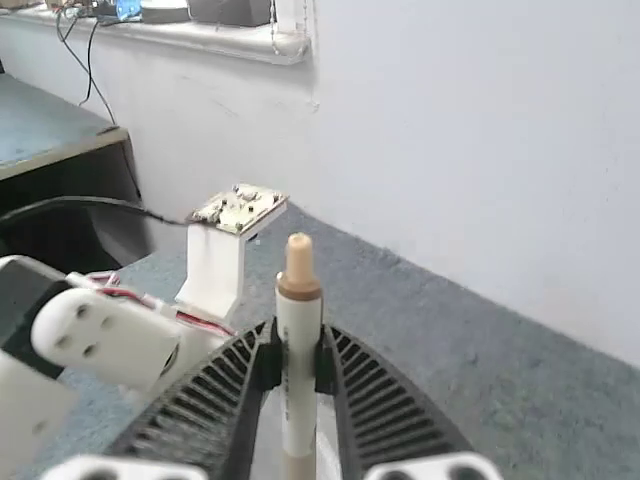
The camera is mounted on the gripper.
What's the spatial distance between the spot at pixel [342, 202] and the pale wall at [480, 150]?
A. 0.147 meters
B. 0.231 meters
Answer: B
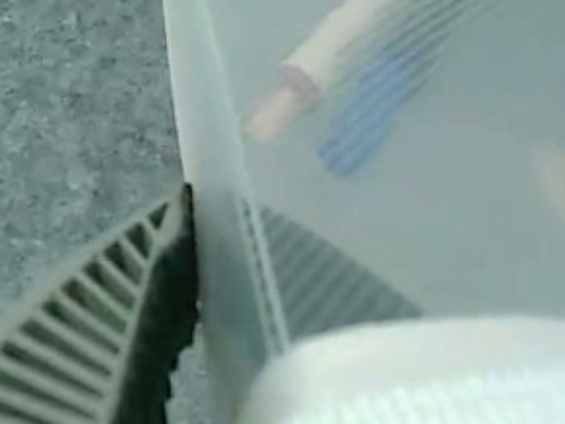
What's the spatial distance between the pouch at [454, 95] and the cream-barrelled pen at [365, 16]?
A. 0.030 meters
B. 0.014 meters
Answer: A
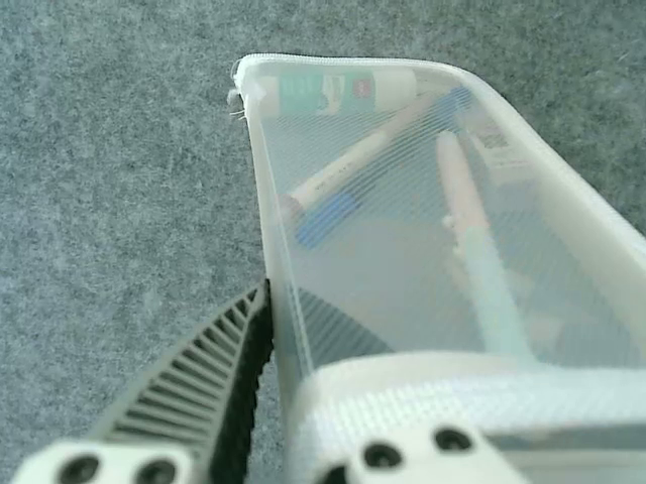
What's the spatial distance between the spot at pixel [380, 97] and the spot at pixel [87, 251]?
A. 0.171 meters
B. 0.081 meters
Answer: A
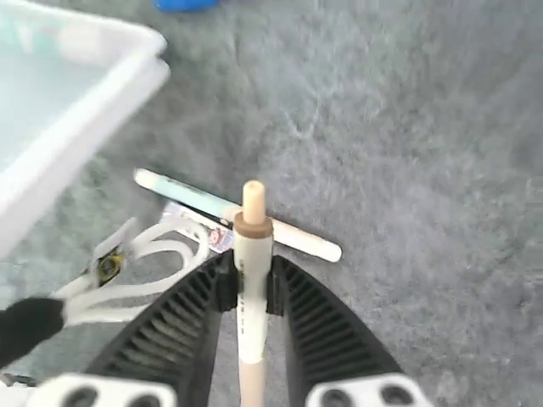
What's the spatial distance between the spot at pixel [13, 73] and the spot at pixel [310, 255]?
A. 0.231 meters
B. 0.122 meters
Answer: A
